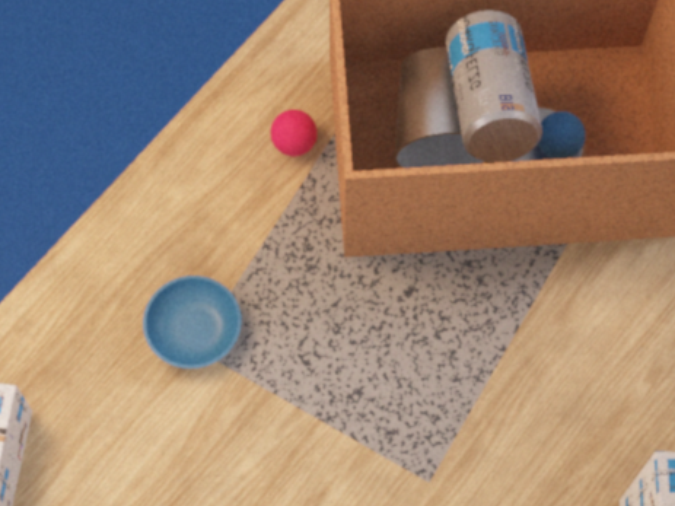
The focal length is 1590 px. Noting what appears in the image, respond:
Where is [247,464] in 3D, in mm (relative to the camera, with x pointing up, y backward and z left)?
(-179, -1354, 77)

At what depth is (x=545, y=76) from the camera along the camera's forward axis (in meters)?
1.487

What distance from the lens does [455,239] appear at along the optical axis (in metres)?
1.402

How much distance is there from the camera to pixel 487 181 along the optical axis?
1.289 meters

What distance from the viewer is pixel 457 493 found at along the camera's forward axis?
4.413 ft

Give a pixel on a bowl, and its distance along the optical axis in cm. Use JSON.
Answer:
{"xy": [191, 321], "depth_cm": 139.7}

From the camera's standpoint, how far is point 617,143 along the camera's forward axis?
146.2cm

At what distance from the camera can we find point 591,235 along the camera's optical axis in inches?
55.68

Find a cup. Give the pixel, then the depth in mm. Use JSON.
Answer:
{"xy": [429, 114], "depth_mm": 1380}

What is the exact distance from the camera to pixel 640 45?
1500 mm

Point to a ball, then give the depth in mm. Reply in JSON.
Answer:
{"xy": [562, 136], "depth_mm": 1381}

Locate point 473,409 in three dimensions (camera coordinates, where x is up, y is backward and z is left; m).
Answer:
(-0.134, -1.372, -0.117)

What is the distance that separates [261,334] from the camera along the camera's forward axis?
139.7 centimetres
